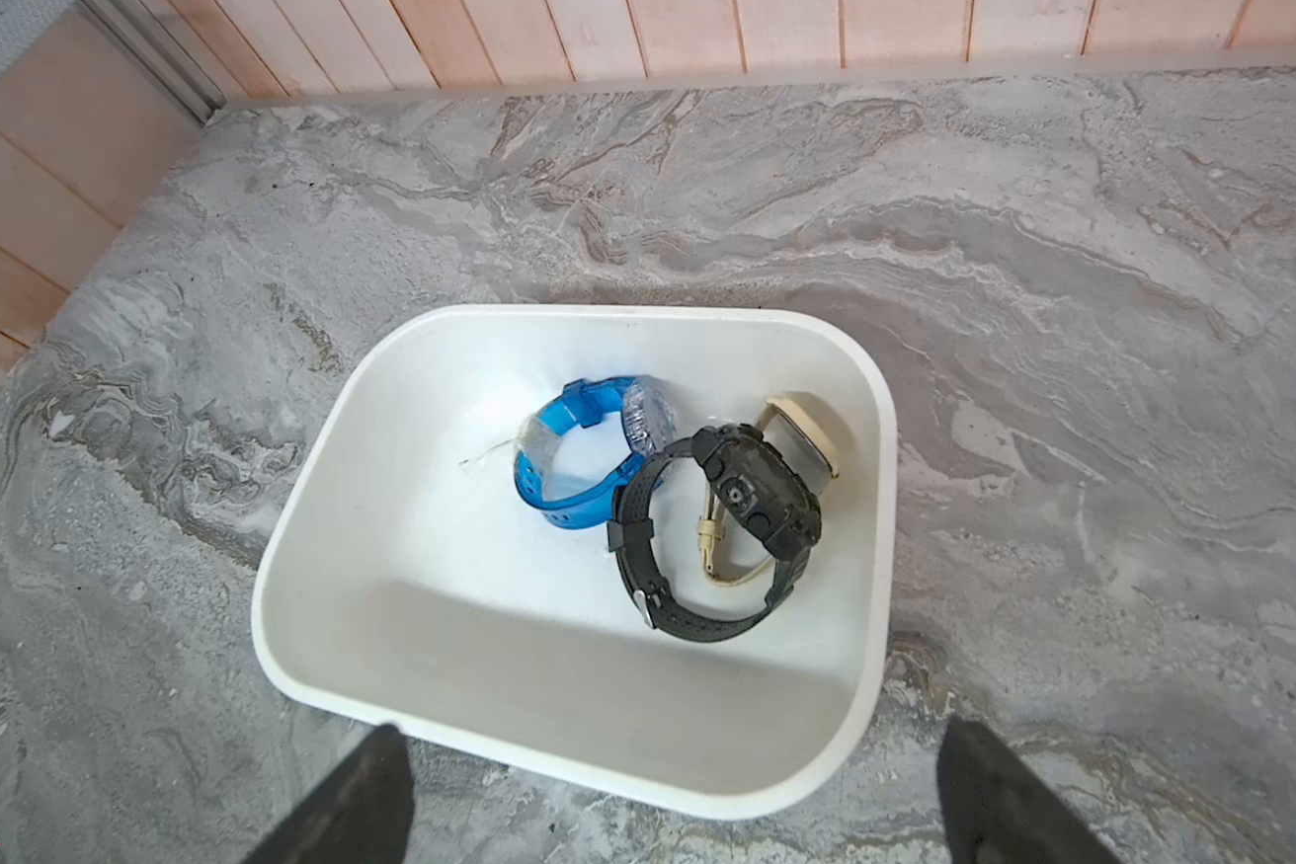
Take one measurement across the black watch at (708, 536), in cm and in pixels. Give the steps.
Real span ~ 8.3 cm
Endpoints: (632, 601), (790, 468)
Span in the image = sqrt((790 - 632)**2 + (601 - 468)**2) = 207 px
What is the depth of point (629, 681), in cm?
27.1
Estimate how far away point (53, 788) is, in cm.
33.0
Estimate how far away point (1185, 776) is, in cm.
21.7
